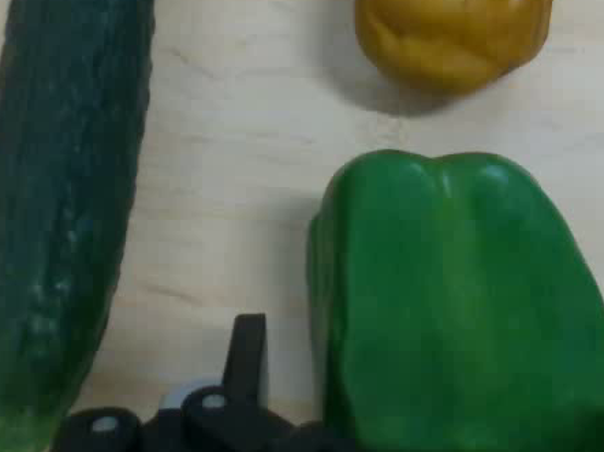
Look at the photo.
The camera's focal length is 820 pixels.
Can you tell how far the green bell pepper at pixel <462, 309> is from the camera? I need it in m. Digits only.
0.180

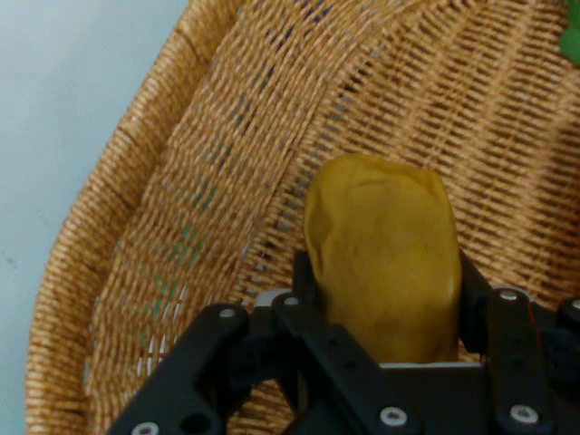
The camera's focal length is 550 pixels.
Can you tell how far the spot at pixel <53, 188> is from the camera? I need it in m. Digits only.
0.272

